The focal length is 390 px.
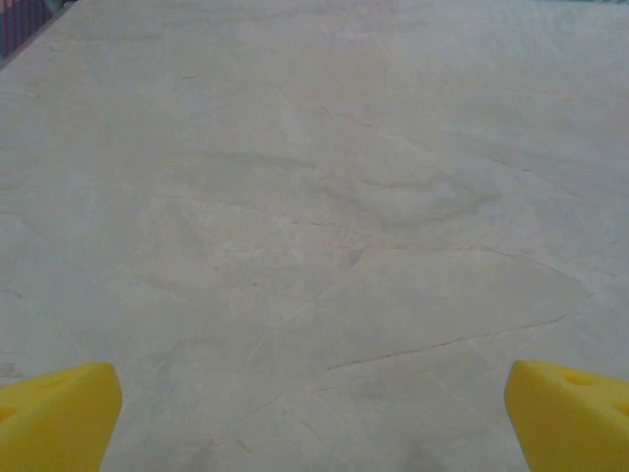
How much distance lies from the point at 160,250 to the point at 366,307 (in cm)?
9.7

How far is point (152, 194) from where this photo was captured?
19.9 centimetres

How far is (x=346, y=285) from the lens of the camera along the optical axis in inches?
6.60

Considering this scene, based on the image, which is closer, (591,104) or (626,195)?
(626,195)

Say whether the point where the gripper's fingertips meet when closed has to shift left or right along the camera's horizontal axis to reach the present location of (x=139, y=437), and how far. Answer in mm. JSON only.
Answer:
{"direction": "left", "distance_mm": 60}

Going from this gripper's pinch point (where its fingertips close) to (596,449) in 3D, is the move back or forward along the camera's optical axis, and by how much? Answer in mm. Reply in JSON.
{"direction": "back", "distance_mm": 26}

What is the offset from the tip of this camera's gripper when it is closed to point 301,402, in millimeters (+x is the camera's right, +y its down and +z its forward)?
(-4, 25, 47)

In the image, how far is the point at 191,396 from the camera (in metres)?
0.140

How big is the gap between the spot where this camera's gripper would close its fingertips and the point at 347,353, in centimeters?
6.0

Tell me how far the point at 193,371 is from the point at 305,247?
71 mm

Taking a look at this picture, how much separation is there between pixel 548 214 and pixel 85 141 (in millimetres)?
257

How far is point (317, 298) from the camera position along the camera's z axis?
16.4cm

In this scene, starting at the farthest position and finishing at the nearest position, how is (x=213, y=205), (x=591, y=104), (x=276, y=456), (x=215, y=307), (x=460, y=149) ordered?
(x=591, y=104) → (x=460, y=149) → (x=213, y=205) → (x=215, y=307) → (x=276, y=456)

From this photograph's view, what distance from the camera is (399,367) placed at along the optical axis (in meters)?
0.147

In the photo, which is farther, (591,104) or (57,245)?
(591,104)

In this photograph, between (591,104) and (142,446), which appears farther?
(591,104)

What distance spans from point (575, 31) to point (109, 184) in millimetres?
353

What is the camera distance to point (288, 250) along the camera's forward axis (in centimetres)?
17.8

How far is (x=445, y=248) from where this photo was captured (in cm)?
17.9

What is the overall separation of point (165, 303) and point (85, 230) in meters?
0.061

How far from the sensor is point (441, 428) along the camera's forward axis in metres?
0.134

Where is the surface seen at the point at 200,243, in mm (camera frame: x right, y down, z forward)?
(-50, 3, 180)

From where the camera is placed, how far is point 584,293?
0.165 metres

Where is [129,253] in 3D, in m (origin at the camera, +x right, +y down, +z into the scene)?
(-0.083, 0.007, 0.177)

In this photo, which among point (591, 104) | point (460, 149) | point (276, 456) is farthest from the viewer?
point (591, 104)

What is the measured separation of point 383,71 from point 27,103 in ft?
0.771

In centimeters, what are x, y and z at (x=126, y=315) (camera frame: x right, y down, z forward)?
(-7.6, 3.2, 15.9)
